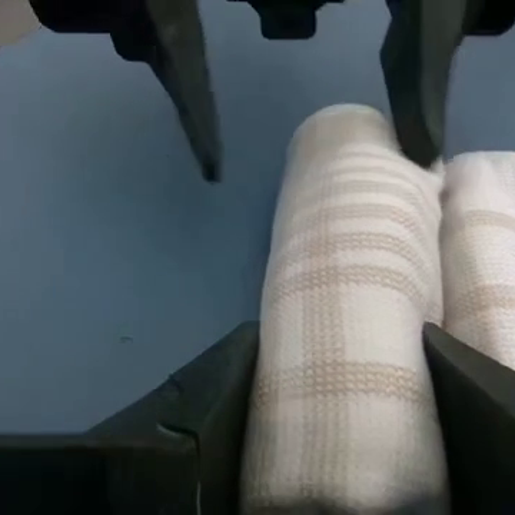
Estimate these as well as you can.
Q1. Where along the depth axis is the roll at (345, 309), counting from the camera?
[1] 0.033 meters [2] 0.149 meters [3] 0.090 meters [4] 0.054 meters
A1. [3] 0.090 meters

Q2. Determine the vertical component, in the gripper camera image, of the roll at (345, 309)'s offset from the gripper's pointing line. (in meters)
A2. 0.015 meters up

